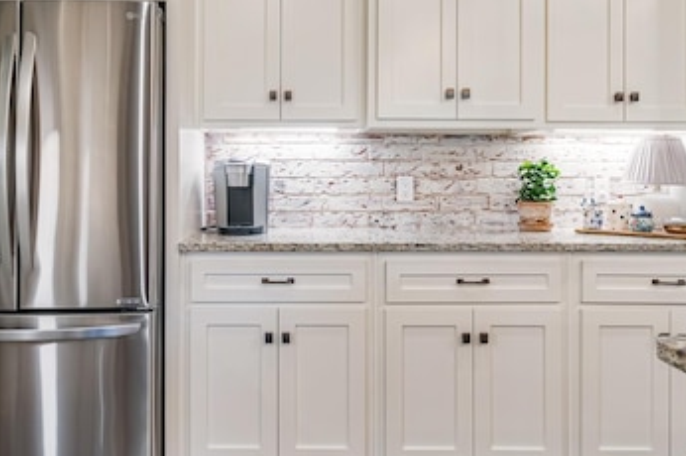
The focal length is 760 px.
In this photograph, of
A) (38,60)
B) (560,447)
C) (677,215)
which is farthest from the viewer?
(677,215)

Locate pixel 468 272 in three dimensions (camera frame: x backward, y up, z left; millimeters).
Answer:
(-2972, -166, -477)

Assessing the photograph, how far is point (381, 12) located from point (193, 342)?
152cm

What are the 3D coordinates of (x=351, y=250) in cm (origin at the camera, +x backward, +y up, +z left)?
(-294, -8, -3)

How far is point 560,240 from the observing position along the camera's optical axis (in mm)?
3066

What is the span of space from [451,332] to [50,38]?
5.98ft

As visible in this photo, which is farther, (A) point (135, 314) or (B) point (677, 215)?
(B) point (677, 215)

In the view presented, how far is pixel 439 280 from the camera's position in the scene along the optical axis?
2.97m

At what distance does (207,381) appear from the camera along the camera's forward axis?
2921 millimetres

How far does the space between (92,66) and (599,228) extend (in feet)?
7.37

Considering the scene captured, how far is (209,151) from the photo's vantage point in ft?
11.5

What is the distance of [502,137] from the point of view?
3.60 metres

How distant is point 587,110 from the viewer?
128 inches

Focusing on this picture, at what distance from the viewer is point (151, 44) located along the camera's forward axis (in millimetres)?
2663

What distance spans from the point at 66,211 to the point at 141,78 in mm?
538

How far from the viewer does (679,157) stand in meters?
3.34

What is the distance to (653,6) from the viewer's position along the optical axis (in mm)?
3242

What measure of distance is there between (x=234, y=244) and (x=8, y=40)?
3.58 ft

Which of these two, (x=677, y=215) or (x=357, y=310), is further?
(x=677, y=215)

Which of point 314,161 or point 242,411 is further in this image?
point 314,161

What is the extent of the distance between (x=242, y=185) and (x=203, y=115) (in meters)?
0.34

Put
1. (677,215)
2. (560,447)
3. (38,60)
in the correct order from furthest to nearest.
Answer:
(677,215)
(560,447)
(38,60)

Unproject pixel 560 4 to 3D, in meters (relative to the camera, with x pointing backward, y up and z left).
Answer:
(-3.20, 0.94, -0.91)
